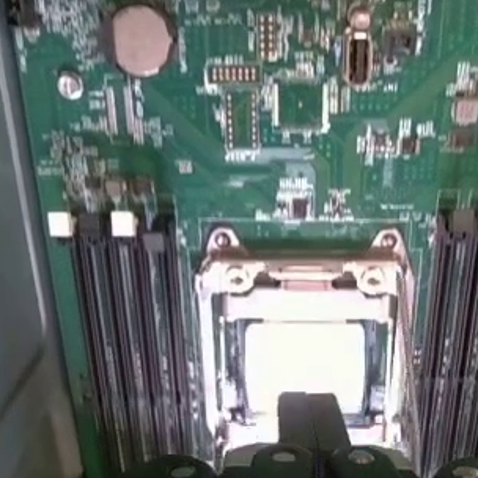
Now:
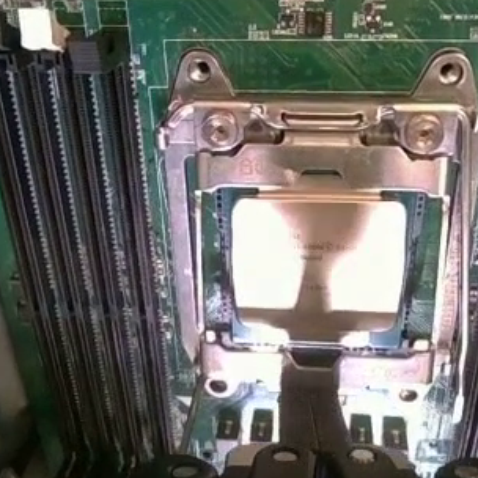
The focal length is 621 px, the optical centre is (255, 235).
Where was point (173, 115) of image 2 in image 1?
[205, 268]
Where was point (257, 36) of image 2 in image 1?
[261, 218]
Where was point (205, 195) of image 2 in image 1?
[226, 322]
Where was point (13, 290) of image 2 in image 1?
[80, 387]
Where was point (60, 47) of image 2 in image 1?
[135, 233]
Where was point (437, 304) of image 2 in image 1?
[388, 390]
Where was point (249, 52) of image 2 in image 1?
[256, 228]
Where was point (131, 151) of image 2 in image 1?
[175, 292]
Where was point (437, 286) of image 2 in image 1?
[388, 378]
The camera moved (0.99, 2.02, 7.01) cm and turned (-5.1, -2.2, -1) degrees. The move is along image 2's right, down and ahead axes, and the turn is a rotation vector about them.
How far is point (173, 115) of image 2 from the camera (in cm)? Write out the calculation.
Match in image 1: (205, 268)
Lens distortion: small
With the camera's turn undone = (205, 268) rotated by (5.1, 2.2, 1) degrees = (229, 212)
Parallax in y = 212 - 115 = 97 px
Pixels from centre = 212 - 235 = -23 px
Depth = (focal length × move down - pixels from centre × move ahead) / parallax = (621 × 2.02 - (-23) × 7.01) / 97 = (1254.42 - (-161.23)) / 97 = 1415.65 / 97 = 14.6 cm
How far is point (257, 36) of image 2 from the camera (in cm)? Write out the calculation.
Match in image 1: (261, 218)
Lens distortion: small
With the camera's turn undone = (261, 218) rotated by (5.1, 2.2, 1) degrees = (286, 163)
Parallax in y = 163 - 36 = 127 px
Pixels from centre = 163 - 235 = -72 px
Depth = (focal length × move down - pixels from centre × move ahead) / parallax = (621 × 2.02 - (-72) × 7.01) / 127 = (1254.42 - (-504.72)) / 127 = 1759.14 / 127 = 13.9 cm
